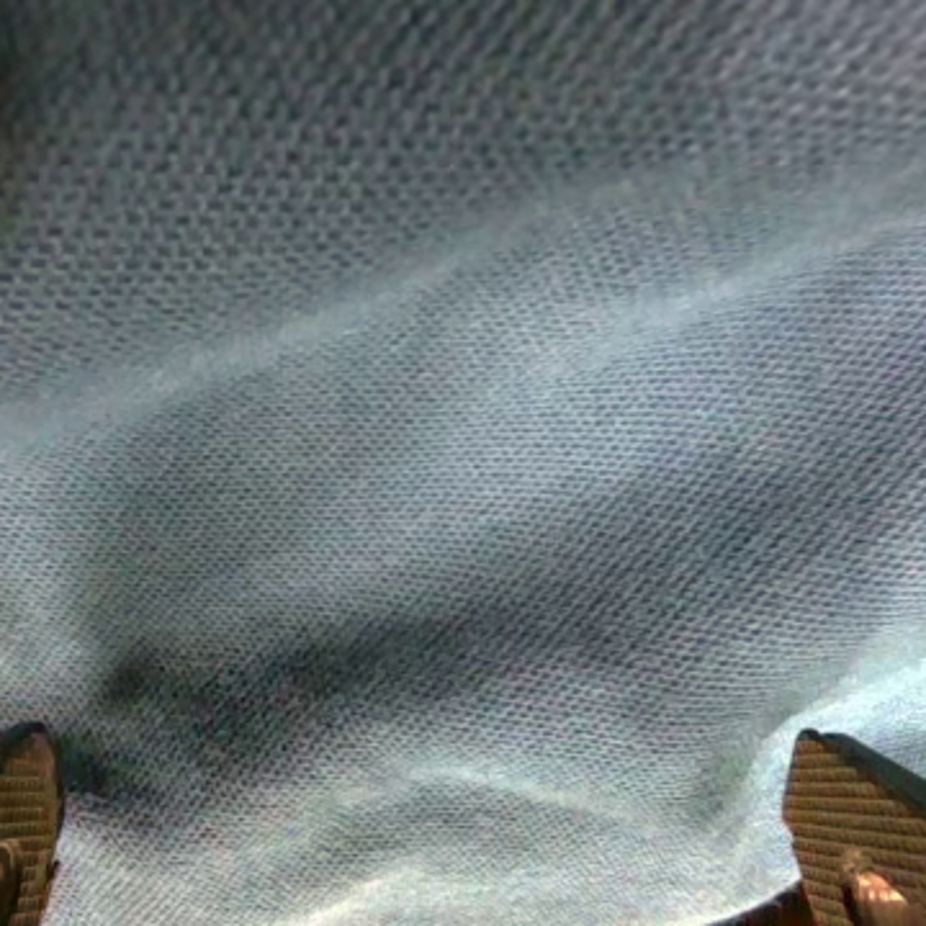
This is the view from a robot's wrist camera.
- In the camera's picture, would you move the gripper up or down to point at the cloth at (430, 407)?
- up
